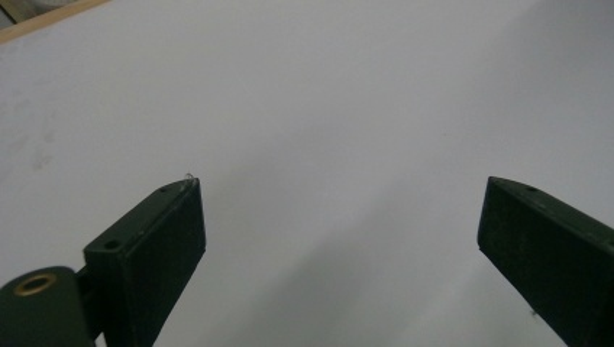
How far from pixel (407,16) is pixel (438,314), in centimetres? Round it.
around 23 cm
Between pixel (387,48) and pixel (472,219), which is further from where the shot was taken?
pixel (387,48)
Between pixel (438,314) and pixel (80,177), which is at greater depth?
pixel (80,177)
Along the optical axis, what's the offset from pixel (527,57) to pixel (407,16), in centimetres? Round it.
around 4 cm
